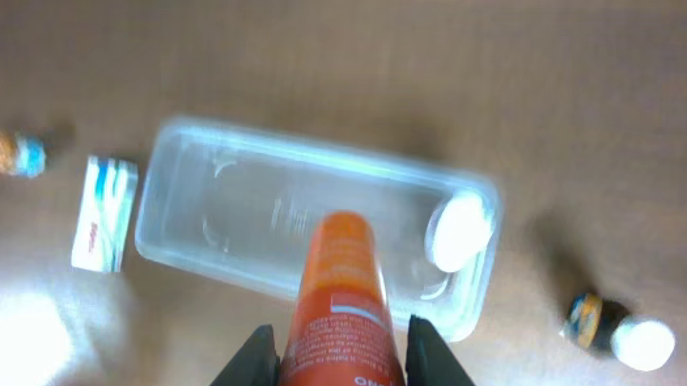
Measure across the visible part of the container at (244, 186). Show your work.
True span ≈ 40.5 cm
Edge pixels: (145, 186), (491, 263)
Span in the image = √((491 − 145)² + (263 − 186)²) = 354 px
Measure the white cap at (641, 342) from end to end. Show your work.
True span ≈ 3.9 cm
Edge pixels: (630, 366), (654, 319)
Span in the image = √((654 − 630)² + (366 − 319)²) = 53 px
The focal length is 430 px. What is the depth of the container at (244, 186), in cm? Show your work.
Distance from the camera = focal length × true span / span in the image = 430 × 40.5 / 354 = 49.2 cm
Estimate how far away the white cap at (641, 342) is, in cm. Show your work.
Distance from the camera = focal length × true span / span in the image = 430 × 3.9 / 53 = 31.6 cm
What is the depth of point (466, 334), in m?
0.434
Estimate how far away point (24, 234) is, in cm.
54.9
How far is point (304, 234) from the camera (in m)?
0.476
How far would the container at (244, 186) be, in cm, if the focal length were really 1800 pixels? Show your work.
Distance from the camera = focal length × true span / span in the image = 1800 × 40.5 / 354 = 205.9 cm
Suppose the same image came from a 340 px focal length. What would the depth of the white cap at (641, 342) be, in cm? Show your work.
Distance from the camera = focal length × true span / span in the image = 340 × 3.9 / 53 = 25.0 cm
